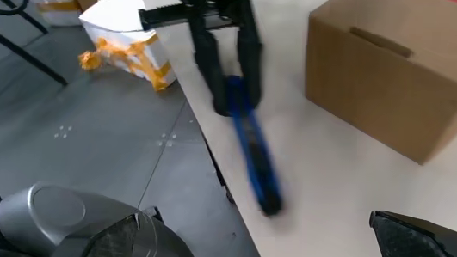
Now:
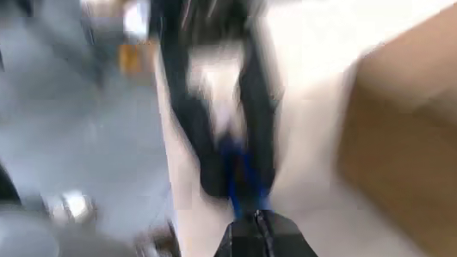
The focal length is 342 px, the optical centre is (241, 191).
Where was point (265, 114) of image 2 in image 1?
[259, 45]
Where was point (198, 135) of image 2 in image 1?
[212, 63]
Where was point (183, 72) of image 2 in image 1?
[199, 17]
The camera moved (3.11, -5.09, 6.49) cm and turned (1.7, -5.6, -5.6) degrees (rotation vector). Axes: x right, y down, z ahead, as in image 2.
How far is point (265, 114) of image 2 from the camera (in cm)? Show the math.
Match in image 1: (259, 45)
Lens distortion: small
Without the rotation = (259, 45) rotated by (-1.7, 5.6, 5.6) degrees = (306, 59)
Shift in y = 59 − 114 = -55 px
Pixels from centre = 59 − 191 = -132 px
Depth = (focal length × move down − pixels from centre × move ahead) ÷ shift = (342 × (-5.09) − (-132) × 6.49) ÷ (-55) = (-1740.78 − (-856.68)) ÷ (-55) = -884.1 ÷ (-55) = 16.1 cm
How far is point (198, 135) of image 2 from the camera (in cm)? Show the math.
Match in image 1: (212, 63)
Lens distortion: small
Without the rotation = (212, 63) rotated by (-1.7, 5.6, 5.6) degrees = (258, 74)
Shift in y = 74 − 135 = -61 px
Pixels from centre = 74 − 191 = -117 px
Depth = (focal length × move down − pixels from centre × move ahead) ÷ shift = (342 × (-5.09) − (-117) × 6.49) ÷ (-61) = (-1740.78 − (-759.33)) ÷ (-61) = -981.45 ÷ (-61) = 16.1 cm
